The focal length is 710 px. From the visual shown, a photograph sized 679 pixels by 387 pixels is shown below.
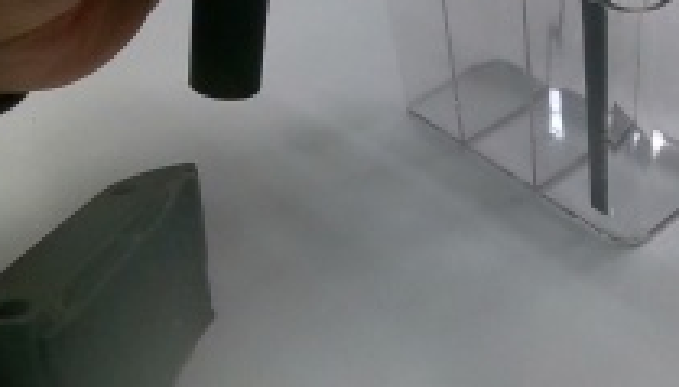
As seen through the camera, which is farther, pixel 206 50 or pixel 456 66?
pixel 456 66

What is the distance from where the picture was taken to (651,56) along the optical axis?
177 millimetres

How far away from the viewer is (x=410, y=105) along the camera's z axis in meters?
0.301

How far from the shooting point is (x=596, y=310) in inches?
8.06

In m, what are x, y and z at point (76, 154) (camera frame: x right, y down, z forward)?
(-0.116, -0.018, 0.336)

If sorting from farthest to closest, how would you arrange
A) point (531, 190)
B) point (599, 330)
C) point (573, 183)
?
1. point (531, 190)
2. point (573, 183)
3. point (599, 330)

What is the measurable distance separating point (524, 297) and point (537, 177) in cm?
4.8

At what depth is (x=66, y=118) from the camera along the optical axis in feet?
1.201

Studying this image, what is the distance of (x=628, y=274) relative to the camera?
21.2 cm

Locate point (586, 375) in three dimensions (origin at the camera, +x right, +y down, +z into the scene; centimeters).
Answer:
(6.8, 5.0, 18.9)

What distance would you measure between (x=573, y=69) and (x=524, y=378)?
3.49 inches

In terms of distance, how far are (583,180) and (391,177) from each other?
80mm

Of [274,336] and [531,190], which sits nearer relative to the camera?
[274,336]

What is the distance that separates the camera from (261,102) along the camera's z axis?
1.116ft

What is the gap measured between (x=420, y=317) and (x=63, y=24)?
0.445ft

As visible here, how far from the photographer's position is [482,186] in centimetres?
25.9

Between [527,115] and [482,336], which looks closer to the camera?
[482,336]

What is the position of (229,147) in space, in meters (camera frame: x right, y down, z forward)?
(-0.046, -0.020, 0.316)

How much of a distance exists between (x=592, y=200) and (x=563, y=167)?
0.047 feet

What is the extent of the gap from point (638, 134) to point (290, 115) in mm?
172

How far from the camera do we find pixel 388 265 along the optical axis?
0.239 m

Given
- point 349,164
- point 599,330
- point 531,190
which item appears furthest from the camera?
point 349,164

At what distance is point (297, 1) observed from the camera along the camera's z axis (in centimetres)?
42.6
